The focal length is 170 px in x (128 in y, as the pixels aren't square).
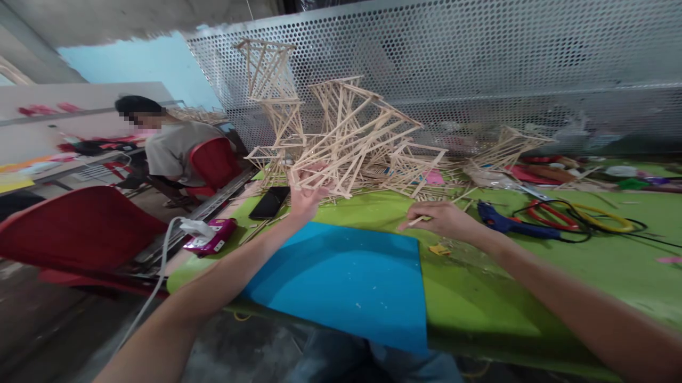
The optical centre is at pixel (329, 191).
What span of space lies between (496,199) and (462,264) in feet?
0.961

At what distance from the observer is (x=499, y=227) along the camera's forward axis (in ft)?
1.140

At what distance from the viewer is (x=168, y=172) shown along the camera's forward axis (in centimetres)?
106.2

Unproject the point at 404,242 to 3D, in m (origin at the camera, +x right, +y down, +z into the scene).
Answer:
(0.154, 0.138, 0.342)

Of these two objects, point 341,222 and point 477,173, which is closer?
point 341,222

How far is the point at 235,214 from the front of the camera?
459 mm

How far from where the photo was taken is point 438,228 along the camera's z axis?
277 mm

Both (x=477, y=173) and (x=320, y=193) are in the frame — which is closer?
(x=320, y=193)

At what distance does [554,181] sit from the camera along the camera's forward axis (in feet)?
1.588

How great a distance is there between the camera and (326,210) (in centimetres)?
44.6

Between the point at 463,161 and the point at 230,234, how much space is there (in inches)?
31.59

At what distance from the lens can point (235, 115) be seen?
602mm

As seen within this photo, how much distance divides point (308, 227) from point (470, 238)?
30.1cm

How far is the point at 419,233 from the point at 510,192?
338mm

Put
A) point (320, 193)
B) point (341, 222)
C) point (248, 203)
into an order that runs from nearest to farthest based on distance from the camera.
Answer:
1. point (320, 193)
2. point (341, 222)
3. point (248, 203)

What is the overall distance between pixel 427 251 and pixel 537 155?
2.376 feet

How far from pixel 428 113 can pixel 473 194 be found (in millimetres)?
433

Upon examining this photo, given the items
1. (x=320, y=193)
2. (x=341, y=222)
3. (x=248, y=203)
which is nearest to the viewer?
(x=320, y=193)

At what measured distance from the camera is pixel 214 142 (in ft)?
4.002

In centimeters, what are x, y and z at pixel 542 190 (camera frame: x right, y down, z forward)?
(58.2, -0.5, 45.9)

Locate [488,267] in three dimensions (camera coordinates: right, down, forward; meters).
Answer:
(0.275, 0.174, 0.290)

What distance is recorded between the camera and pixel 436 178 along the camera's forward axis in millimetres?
536
